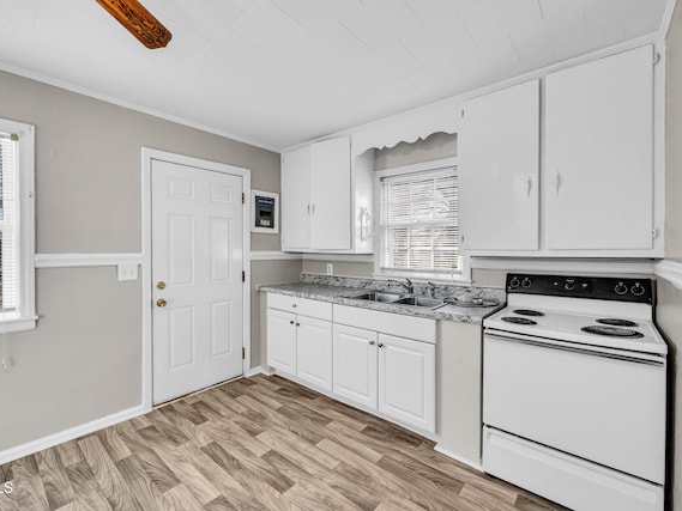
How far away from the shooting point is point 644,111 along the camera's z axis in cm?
155

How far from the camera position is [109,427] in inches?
96.5

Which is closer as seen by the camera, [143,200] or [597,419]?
[597,419]

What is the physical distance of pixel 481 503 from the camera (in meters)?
1.64

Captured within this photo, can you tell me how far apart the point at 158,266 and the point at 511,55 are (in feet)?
9.70

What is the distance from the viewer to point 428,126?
2.43m

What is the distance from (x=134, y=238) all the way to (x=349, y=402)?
217cm

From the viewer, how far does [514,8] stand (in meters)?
1.45

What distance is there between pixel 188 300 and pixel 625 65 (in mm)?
3444

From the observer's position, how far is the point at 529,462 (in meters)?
1.66

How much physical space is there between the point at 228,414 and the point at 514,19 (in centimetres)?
320

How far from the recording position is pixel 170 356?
2.83 metres

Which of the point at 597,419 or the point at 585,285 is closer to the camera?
the point at 597,419

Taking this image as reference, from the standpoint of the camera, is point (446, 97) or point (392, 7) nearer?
point (392, 7)

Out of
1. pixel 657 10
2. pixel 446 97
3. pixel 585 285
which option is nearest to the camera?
pixel 657 10

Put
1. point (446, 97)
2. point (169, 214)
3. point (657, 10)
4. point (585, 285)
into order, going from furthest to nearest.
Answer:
point (169, 214), point (446, 97), point (585, 285), point (657, 10)

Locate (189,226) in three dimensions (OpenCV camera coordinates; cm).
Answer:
(-133, -26, 291)

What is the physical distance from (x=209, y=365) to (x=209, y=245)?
3.71 feet

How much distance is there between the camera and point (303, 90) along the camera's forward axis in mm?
2279

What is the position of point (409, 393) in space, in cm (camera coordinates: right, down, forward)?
(48, 96, 218)

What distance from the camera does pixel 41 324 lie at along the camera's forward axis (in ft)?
7.22

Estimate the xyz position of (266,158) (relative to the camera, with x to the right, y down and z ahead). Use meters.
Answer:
(-0.79, -1.05, 3.49)

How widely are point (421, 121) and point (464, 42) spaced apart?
2.56 feet
